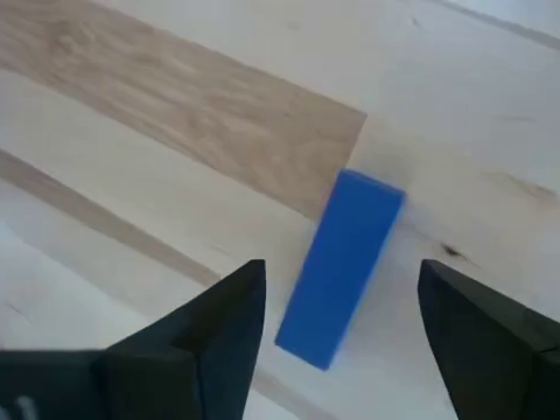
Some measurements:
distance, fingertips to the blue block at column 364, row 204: 3.1 cm
